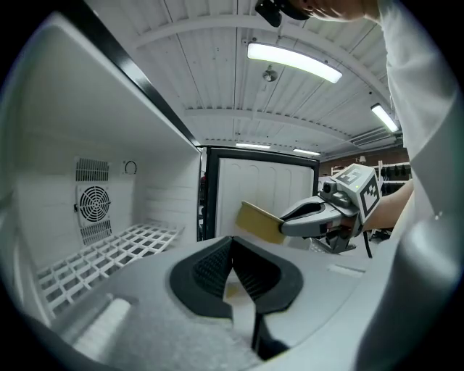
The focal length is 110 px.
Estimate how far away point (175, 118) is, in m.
0.157
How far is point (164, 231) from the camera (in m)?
0.282
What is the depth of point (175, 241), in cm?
32.2
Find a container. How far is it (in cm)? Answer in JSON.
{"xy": [259, 221], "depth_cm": 18.0}
